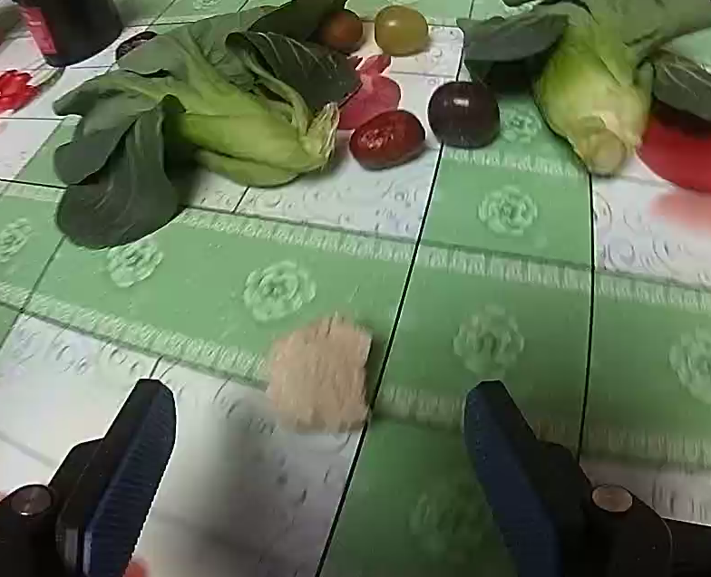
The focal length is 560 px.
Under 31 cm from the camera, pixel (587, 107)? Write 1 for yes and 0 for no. 1
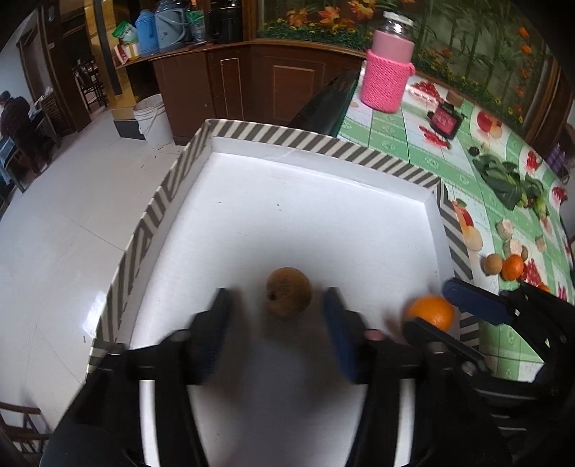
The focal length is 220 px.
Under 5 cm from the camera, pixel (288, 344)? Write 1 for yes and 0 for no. 0
